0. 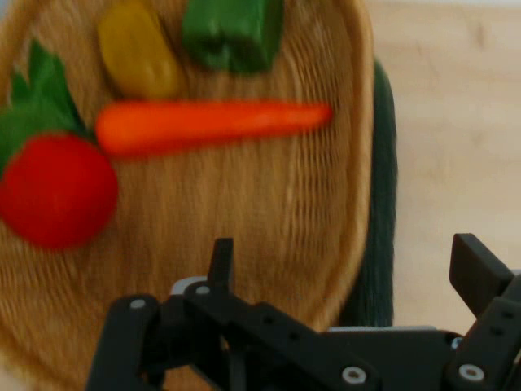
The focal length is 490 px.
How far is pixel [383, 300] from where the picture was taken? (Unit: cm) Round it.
34 cm

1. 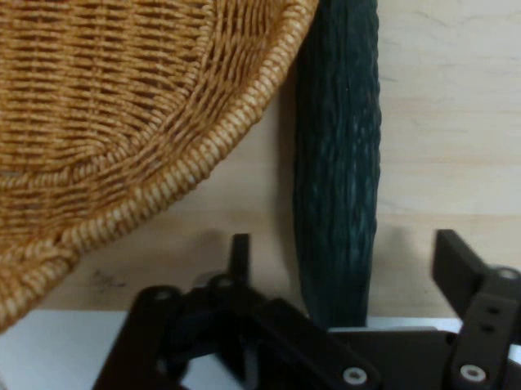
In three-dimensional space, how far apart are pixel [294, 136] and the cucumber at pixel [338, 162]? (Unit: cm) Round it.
3 cm

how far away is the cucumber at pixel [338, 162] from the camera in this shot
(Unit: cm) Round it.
20 cm

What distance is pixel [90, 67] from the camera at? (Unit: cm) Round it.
23 cm

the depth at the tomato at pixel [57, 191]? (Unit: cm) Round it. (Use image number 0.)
33 cm

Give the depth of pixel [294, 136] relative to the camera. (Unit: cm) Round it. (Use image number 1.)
21 cm

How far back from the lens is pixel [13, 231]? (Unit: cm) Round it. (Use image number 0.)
34 cm

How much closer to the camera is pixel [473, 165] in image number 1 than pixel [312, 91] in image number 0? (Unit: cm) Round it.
16 cm

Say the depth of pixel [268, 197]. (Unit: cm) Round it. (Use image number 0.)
37 cm

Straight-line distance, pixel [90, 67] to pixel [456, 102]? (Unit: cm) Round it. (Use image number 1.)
17 cm

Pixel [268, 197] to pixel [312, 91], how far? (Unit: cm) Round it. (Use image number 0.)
9 cm

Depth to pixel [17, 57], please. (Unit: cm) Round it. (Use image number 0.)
37 cm

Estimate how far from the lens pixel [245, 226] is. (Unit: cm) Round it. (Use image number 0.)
37 cm

